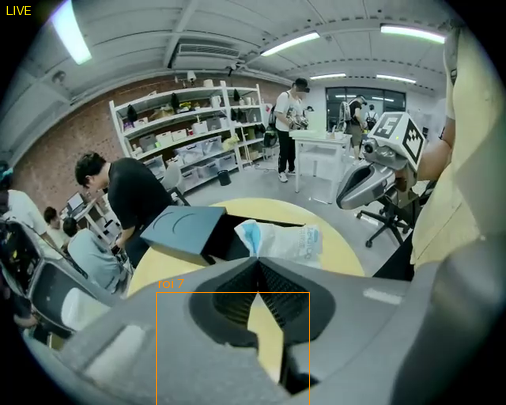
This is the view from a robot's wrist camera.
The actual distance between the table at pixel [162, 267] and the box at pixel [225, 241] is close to 0.194 m.
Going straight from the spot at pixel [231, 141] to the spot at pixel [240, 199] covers 2.248 m.
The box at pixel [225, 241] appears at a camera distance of 0.302 m.
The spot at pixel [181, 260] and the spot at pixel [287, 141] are 2.041 m apart.
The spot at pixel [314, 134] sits 1.155 m from the camera.
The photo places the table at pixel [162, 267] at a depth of 0.248 m.
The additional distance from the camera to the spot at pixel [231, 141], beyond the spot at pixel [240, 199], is 1.845 m.
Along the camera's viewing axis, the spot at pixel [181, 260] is 0.268 m out.
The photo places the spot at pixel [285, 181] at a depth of 2.043 m.
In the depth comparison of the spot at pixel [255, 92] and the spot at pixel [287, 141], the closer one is the spot at pixel [287, 141].
